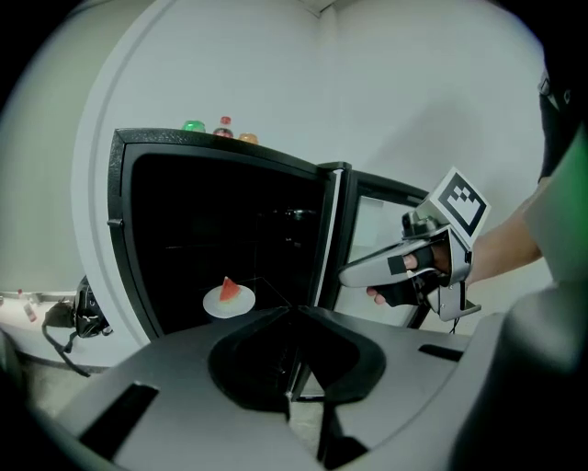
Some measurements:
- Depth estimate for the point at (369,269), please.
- approximately 153 mm
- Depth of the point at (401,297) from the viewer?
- approximately 161 mm
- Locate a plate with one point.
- (231,304)
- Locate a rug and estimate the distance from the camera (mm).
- can't see any rug
